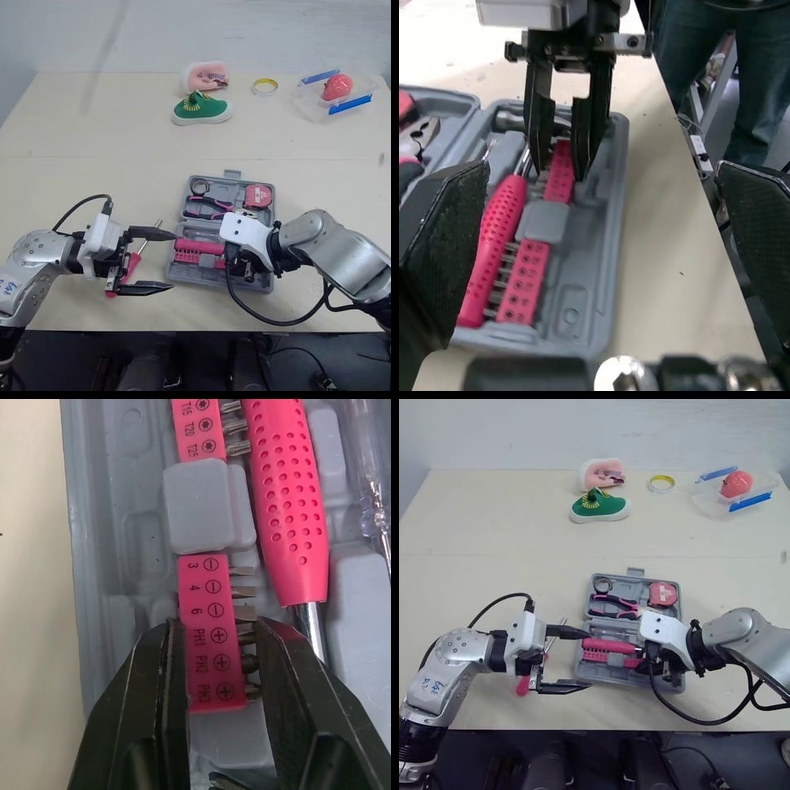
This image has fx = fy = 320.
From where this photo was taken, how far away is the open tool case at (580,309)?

About 173 millimeters.

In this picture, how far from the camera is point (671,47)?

About 856 millimeters.

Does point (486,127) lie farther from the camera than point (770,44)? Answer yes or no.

No.

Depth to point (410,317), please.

About 59 millimeters.

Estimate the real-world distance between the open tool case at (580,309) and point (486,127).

About 154 millimeters.

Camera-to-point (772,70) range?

About 773 millimeters.

